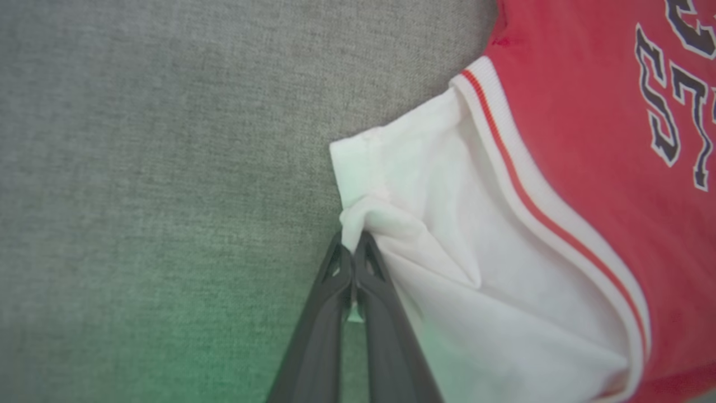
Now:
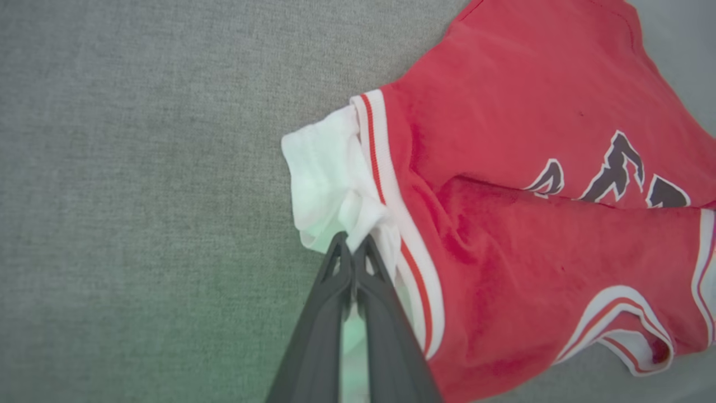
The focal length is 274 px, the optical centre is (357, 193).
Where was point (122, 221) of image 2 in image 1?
[259, 167]
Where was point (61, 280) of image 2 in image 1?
[185, 229]
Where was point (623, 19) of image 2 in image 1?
out of view
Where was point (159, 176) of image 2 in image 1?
[301, 116]
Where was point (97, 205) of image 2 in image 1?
[230, 143]
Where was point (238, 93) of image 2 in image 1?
[391, 23]
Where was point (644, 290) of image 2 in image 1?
out of view
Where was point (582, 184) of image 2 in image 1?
out of view
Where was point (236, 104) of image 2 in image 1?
[390, 38]
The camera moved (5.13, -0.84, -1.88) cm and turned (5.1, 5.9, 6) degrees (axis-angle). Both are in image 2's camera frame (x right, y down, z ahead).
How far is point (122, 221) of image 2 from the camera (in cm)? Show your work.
Match in image 1: (259, 167)
Lens distortion: too large to triangulate
Depth by eye ≈ 10.5 cm
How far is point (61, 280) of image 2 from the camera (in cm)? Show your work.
Match in image 1: (185, 229)
Lens distortion: too large to triangulate
Depth by eye ≈ 9.7 cm
